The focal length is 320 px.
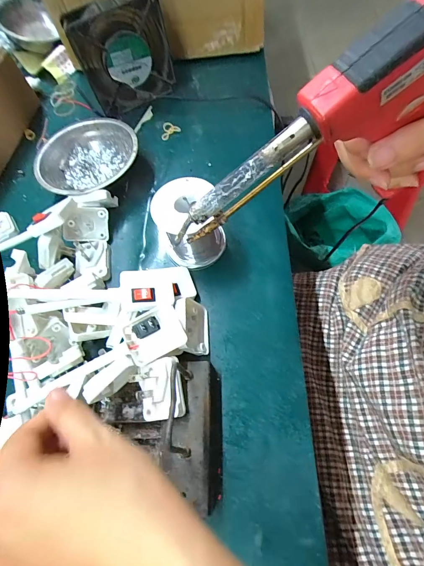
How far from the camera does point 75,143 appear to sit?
42.3 centimetres

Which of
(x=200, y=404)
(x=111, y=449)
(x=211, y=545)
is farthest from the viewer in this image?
(x=200, y=404)

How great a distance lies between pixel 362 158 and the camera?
221mm

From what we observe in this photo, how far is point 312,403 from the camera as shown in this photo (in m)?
0.37

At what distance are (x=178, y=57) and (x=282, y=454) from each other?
0.57m

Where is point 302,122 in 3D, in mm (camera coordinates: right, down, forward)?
(50, -88, 174)

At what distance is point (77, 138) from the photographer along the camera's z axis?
0.42m

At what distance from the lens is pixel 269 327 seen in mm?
303

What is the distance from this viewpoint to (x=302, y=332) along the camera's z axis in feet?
1.33

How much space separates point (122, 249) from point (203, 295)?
0.373 ft

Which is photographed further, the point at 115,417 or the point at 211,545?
the point at 115,417

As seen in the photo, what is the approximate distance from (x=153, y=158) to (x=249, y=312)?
0.827 ft

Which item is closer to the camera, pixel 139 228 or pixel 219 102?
pixel 139 228

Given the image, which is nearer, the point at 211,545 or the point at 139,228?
the point at 211,545

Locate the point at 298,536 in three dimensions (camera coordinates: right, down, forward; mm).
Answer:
(63, 184, 230)

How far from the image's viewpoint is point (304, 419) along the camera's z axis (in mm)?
266

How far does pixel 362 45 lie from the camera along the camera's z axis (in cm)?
15.6

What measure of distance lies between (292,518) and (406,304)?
0.22m

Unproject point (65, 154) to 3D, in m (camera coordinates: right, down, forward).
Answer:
(-0.194, -0.170, 0.420)

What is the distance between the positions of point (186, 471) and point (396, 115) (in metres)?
0.28

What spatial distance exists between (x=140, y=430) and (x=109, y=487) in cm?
12.3

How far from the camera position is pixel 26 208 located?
1.409ft

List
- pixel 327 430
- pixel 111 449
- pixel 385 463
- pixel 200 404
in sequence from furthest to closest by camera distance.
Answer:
1. pixel 327 430
2. pixel 385 463
3. pixel 200 404
4. pixel 111 449
